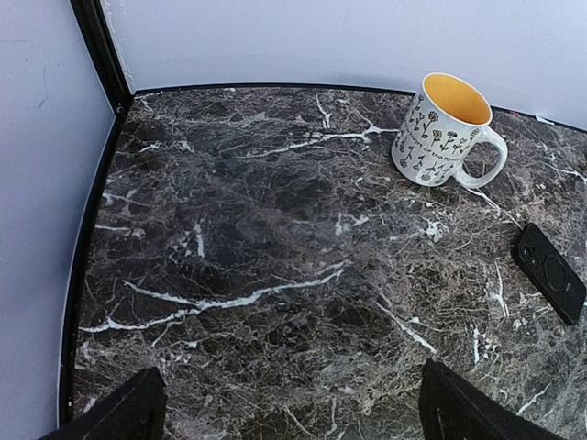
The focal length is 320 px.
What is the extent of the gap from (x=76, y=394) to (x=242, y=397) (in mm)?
172

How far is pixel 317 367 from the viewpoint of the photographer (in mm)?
269

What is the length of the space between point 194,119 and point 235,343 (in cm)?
29.4

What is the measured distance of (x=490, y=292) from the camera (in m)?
0.310

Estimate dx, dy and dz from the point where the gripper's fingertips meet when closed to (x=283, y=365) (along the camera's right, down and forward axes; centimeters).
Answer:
(-0.4, 7.8, 17.6)

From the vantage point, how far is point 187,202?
343mm

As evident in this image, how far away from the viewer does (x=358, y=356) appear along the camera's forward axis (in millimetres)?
275

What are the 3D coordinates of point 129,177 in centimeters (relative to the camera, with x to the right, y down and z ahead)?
(-19.3, -5.4, 35.5)

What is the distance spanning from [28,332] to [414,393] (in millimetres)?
394

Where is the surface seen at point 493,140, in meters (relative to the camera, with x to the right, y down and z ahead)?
(0.223, -0.086, 0.279)

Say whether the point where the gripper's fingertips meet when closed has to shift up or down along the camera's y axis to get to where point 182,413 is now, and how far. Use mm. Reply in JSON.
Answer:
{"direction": "down", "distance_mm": 121}

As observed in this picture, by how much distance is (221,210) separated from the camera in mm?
341

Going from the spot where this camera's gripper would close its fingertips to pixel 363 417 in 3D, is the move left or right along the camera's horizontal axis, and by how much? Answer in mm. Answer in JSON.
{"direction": "right", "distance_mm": 69}

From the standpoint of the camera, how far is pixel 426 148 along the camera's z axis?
1.033 ft

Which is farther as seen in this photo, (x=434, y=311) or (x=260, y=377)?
(x=434, y=311)

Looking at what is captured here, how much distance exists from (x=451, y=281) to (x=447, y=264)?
0.021 metres

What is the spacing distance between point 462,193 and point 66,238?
514 mm

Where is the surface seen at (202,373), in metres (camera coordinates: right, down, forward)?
(-0.077, 0.140, 0.259)

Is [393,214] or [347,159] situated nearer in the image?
[393,214]

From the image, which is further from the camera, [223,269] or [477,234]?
[477,234]

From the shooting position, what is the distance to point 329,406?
0.251 meters

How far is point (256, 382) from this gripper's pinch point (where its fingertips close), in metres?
0.193

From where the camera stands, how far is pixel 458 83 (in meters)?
0.306

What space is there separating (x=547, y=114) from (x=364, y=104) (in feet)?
1.570

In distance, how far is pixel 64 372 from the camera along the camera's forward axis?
0.831 feet
